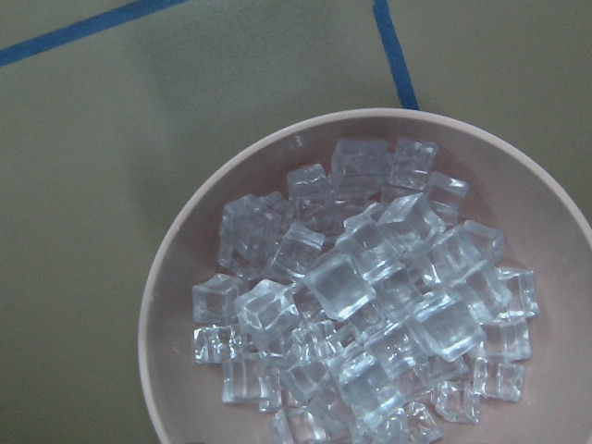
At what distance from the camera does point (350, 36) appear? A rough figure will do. Maybe 11 inches.
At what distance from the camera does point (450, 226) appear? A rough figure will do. Maybe 9 inches.
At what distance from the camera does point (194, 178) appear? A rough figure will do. Maybe 11 inches.
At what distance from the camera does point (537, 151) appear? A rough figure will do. Maybe 11 inches.
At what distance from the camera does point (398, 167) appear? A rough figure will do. Maybe 8 inches.
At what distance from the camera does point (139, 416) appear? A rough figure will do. Maybe 11 inches.
